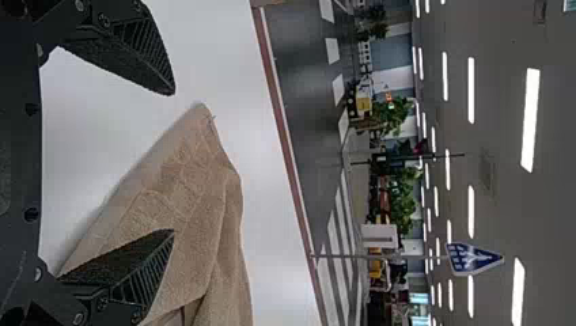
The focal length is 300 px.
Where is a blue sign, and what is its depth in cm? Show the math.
Location: (472, 260)
Endpoints: (449, 260), (495, 252)
Apparent span = √((495 − 449)² + (260 − 252)²) = 47 px
True span ≈ 47.5 cm
Depth = focal length × true span / apparent span = 300 × 47.5 / 47 = 303.2 cm
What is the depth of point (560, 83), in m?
2.91
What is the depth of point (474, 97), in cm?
551.8
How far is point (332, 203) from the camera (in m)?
5.14
